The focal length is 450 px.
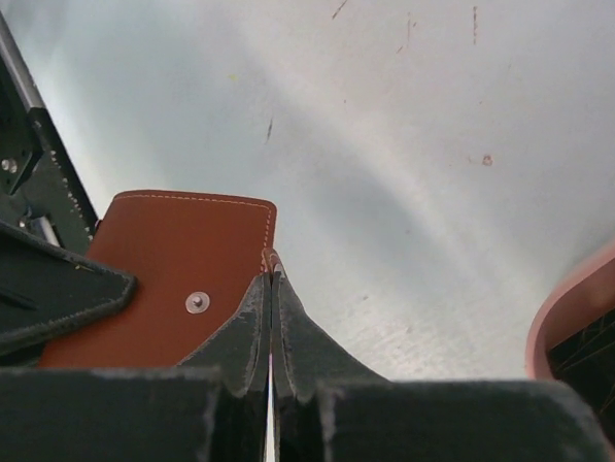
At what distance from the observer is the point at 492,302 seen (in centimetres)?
19.9

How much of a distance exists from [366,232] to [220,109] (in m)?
0.119

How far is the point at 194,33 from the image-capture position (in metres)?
0.275

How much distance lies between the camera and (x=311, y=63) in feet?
0.769

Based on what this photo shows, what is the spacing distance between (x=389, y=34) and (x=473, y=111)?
0.180 ft

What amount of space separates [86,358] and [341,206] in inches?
5.42

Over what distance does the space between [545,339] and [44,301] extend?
186 millimetres

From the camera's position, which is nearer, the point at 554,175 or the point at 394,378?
the point at 554,175

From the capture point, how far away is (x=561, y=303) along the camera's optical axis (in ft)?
0.513

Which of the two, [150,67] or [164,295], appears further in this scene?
[150,67]

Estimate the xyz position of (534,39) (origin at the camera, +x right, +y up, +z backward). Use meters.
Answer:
(0.090, 0.076, -0.183)

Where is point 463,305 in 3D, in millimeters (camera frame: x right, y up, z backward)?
(70, -34, -205)

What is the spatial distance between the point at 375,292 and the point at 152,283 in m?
0.111

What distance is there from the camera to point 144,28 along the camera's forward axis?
0.298 metres

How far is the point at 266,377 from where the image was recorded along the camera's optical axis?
72 mm

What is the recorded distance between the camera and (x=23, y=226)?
38.8 cm

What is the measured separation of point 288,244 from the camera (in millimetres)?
251

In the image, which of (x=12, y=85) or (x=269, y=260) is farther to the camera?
(x=12, y=85)

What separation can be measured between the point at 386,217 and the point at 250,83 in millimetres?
112

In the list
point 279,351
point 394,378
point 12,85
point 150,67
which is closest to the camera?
point 279,351

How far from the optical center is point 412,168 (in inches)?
8.34

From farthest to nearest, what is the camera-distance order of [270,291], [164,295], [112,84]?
1. [112,84]
2. [164,295]
3. [270,291]

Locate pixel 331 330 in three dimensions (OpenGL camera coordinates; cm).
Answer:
(1.2, -5.4, -24.1)
